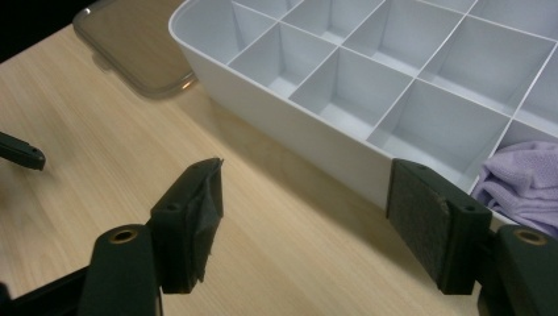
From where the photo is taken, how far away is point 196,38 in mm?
260

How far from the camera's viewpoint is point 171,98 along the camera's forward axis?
11.55 inches

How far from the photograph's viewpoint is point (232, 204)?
0.225 meters

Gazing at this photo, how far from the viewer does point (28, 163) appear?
24.4 cm

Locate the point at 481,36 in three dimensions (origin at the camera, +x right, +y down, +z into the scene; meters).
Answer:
(0.156, -0.094, 0.218)

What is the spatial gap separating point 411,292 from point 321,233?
6.6 cm

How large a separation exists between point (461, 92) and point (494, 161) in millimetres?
122

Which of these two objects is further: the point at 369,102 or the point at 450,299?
the point at 369,102

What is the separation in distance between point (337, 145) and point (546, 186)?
111mm

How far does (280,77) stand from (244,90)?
95 mm

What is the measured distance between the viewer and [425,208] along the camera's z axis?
8.0 centimetres

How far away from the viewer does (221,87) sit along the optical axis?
0.227m

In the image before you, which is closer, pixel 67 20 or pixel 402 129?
pixel 402 129

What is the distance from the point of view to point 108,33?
36.5cm

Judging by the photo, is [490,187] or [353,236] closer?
[490,187]

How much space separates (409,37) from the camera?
25.8cm

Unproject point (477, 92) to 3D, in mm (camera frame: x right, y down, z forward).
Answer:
(170, -56, 244)
